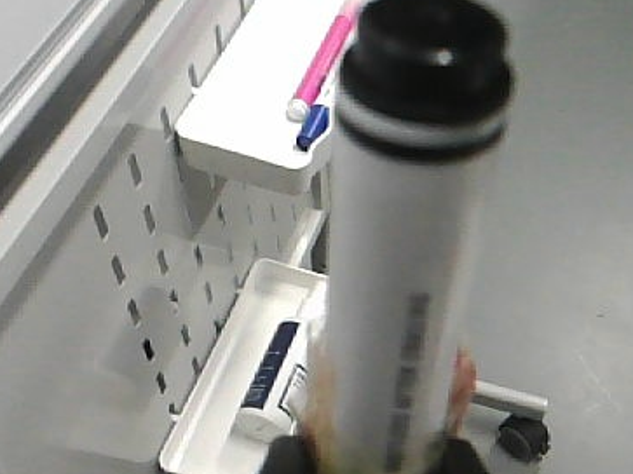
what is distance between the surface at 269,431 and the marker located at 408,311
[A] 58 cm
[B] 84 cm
A
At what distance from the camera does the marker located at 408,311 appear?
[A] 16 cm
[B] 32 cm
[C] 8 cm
C
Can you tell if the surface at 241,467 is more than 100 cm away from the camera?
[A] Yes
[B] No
B
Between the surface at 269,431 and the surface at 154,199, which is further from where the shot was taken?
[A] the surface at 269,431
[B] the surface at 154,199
A
